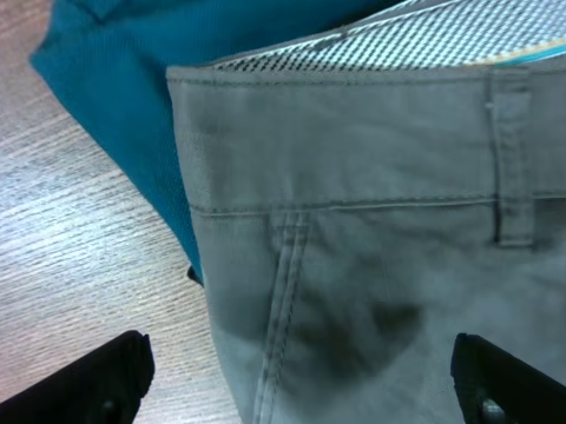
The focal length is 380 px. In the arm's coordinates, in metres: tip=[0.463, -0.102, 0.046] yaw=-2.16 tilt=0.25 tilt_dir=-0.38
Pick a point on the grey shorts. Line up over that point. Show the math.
Grey shorts: pixel (432, 204)
Where the gripper would land: (305, 314)
Offset right in the image ≈ 0.035 m
Offset up in the image ≈ 0.033 m
Image right, in the arm's axes = (cos(yaw), sin(yaw)) = (cos(-2.16), sin(-2.16)) = (-0.556, -0.831)
Image up, in the arm's axes = (-sin(yaw), cos(yaw)) = (0.831, -0.556)
Move = offset right · image right + offset up · image up = 0.035 · (-0.556, -0.831) + 0.033 · (0.831, -0.556) = (0.008, -0.047) m
Target = tip + move = (0.463, -0.102) + (0.008, -0.047) = (0.471, -0.149) m
Length of the move = √(0.008² + (-0.047)²) = 0.048 m
Already lined up (within 0.02 m)? 0.048 ≥ 0.02, so no
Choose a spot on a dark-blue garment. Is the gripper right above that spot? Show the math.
Dark-blue garment: pixel (112, 42)
Where the gripper would land: (305, 314)
Offset right in the image ≈ -0.068 m
Offset up in the image ≈ 0.083 m
Image right, in the arm's axes = (cos(yaw), sin(yaw)) = (cos(-2.16), sin(-2.16)) = (-0.556, -0.831)
Image up, in the arm's axes = (-sin(yaw), cos(yaw)) = (0.831, -0.556)
Move = offset right · image right + offset up · image up = -0.068 · (-0.556, -0.831) + 0.083 · (0.831, -0.556) = (0.107, 0.010) m
Target = tip + move = (0.463, -0.102) + (0.107, 0.010) = (0.570, -0.092) m
Length of the move = √(0.107² + 0.010²) = 0.107 m
Lined up (within 0.02 m)? 0.107 ≥ 0.02, so no
